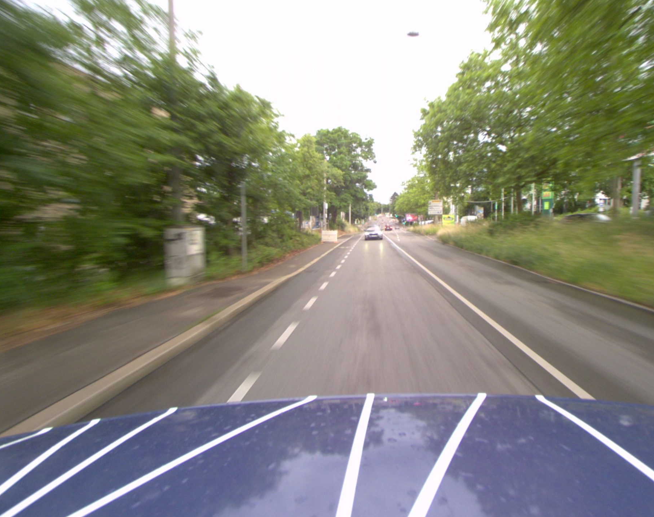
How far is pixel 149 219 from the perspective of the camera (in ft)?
36.6

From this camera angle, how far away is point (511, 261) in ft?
37.5

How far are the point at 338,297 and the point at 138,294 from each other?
177 inches

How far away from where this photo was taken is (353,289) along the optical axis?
891cm

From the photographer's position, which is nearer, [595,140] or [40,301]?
[40,301]

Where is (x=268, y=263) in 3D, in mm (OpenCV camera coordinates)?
(-2225, 137, 13807)

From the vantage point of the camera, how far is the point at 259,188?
16756 mm

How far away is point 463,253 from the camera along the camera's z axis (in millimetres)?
17390

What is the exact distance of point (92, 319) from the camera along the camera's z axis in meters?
6.22

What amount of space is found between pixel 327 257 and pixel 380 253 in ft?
10.5

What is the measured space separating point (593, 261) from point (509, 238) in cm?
696

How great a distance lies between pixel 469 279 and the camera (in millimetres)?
9672

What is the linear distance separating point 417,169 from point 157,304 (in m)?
44.7

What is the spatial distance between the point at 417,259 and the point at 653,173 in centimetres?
5757

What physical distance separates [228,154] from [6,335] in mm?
6358

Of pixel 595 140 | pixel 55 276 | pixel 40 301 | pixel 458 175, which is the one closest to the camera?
pixel 40 301

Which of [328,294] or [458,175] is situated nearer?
[328,294]

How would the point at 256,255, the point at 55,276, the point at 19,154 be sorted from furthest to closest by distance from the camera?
the point at 256,255 → the point at 55,276 → the point at 19,154

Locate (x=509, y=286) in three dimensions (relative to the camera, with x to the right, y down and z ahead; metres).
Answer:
(5.09, 0.80, 8.61)

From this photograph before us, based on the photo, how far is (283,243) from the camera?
18.5 meters

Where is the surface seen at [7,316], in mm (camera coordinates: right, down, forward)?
(-4632, 818, 5670)

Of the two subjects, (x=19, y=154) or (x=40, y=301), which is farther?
(x=40, y=301)

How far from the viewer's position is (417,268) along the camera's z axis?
12415 millimetres
